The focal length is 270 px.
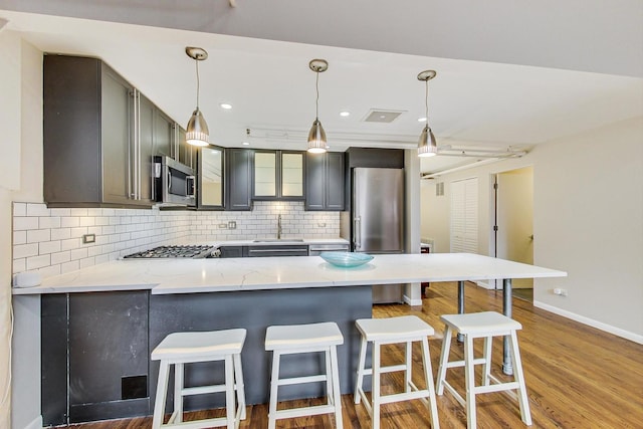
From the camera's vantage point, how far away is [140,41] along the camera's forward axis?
152 centimetres

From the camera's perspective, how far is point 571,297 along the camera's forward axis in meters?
3.34

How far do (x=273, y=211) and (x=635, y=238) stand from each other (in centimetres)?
435

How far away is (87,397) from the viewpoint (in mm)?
1689

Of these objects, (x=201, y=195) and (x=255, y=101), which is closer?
(x=255, y=101)

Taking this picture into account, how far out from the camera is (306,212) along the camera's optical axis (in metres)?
4.48

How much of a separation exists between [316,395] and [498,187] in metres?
4.55

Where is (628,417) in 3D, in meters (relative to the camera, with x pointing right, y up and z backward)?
(2.00, -1.32, -1.75)

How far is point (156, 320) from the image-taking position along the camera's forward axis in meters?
1.75

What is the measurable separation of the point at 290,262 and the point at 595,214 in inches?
140

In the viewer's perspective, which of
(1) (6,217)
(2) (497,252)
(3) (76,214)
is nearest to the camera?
(1) (6,217)

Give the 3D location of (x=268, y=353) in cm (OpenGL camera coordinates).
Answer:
(-37, -98, -189)

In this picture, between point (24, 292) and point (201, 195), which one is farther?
point (201, 195)

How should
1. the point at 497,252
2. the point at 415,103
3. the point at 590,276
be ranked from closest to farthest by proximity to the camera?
the point at 415,103
the point at 590,276
the point at 497,252

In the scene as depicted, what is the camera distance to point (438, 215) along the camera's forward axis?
6.48 m

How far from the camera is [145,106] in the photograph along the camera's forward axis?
2232 mm

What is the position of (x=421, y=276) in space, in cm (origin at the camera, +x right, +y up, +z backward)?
(66, -41, -176)

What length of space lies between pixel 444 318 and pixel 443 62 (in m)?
1.63

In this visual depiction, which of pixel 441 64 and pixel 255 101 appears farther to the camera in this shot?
pixel 255 101

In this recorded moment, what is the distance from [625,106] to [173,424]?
14.1 ft

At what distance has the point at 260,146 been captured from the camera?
3936 mm

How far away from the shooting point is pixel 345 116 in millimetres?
2686

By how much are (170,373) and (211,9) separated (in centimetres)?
217
